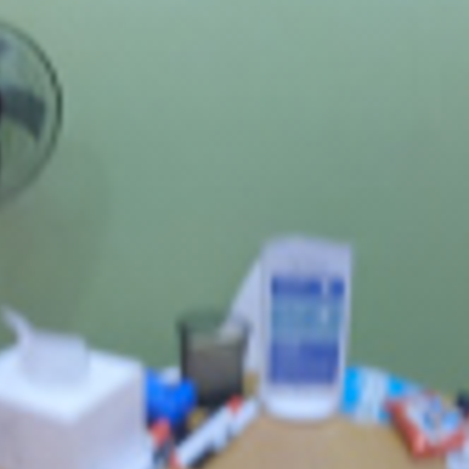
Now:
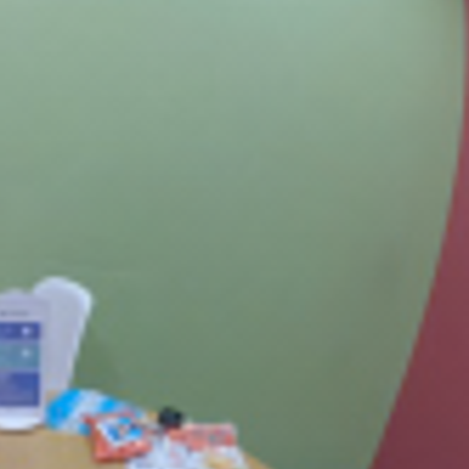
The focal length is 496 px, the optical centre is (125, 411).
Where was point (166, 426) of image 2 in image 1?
[467, 412]
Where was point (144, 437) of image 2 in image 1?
[459, 427]
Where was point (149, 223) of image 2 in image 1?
[375, 186]
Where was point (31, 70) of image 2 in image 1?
[222, 20]
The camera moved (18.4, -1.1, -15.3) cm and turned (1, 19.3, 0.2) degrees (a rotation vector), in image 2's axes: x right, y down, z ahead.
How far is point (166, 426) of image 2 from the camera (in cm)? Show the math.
Same point in image 1: (467, 412)
Lens distortion: too large to triangulate
Estimated depth ≈ 82.0 cm
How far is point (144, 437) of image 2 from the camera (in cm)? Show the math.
Same point in image 1: (459, 427)
Lens distortion: too large to triangulate
Estimated depth ≈ 75.1 cm
